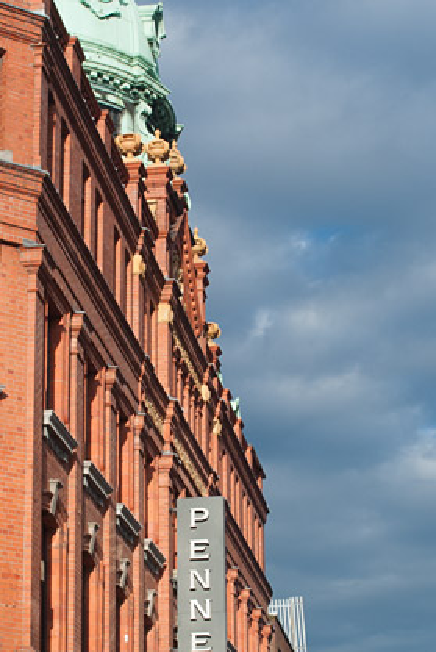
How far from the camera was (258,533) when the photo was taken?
6403 centimetres

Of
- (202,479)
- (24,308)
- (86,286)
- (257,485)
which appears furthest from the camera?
(257,485)

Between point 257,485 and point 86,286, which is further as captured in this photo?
point 257,485

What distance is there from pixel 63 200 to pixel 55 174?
674mm

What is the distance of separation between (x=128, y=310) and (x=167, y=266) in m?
6.15

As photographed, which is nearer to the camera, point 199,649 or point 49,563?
point 49,563

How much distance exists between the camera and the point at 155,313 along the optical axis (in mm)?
41818

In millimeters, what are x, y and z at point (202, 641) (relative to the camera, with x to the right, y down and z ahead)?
(-399, 8229, 39661)

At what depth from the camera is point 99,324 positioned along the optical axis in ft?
107

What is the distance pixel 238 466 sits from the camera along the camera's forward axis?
2279 inches

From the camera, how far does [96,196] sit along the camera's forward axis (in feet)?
111

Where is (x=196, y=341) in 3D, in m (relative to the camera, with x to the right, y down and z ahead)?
(-0.67, 0.48, 47.02)

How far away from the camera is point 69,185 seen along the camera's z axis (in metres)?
30.7

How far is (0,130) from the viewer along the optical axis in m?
27.6

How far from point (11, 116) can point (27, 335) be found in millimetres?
4174

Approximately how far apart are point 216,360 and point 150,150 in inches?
448

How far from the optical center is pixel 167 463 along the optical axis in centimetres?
3939

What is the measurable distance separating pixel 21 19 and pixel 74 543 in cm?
965

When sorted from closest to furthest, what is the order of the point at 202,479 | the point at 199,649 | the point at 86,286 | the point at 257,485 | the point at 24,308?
1. the point at 24,308
2. the point at 86,286
3. the point at 199,649
4. the point at 202,479
5. the point at 257,485

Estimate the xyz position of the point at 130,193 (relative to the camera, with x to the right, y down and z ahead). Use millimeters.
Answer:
(-2198, -3316, 38875)

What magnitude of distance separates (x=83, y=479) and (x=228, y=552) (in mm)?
24535

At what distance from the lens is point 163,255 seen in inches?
1668
